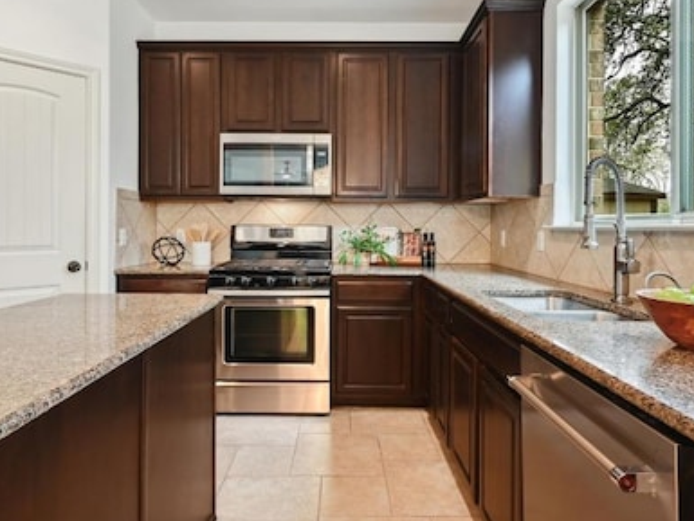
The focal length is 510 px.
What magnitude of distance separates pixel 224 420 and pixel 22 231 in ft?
5.22

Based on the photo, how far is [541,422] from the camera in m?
1.40

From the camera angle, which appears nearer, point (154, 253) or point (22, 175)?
point (22, 175)

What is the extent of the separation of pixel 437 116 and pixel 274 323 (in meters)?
1.82

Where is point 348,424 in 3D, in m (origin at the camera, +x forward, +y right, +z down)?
(3.11, 0.01, 0.97)

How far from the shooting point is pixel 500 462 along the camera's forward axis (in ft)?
5.87

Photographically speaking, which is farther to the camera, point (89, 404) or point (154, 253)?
point (154, 253)

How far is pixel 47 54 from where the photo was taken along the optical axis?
9.11 feet

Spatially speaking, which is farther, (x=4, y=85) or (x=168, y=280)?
(x=168, y=280)

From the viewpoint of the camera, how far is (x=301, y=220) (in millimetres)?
3910

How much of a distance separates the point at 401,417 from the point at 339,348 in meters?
0.56

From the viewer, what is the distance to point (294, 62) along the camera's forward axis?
139 inches

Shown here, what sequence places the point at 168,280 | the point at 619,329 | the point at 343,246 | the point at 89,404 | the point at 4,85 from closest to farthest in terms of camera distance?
the point at 89,404 → the point at 619,329 → the point at 4,85 → the point at 168,280 → the point at 343,246

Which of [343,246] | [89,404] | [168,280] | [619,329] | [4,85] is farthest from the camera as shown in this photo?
[343,246]

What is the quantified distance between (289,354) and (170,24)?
262 cm

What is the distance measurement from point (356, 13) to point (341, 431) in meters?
2.80

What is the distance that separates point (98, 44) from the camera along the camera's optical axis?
2.93 m

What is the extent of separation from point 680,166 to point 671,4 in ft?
2.01

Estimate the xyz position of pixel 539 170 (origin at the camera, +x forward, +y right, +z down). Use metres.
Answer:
(2.90, 1.10, -0.52)

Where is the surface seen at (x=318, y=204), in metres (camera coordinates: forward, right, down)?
(3.88, -0.23, -0.44)

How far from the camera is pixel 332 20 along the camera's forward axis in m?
3.68

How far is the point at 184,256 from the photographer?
3.89 m

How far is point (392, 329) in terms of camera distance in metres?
3.30
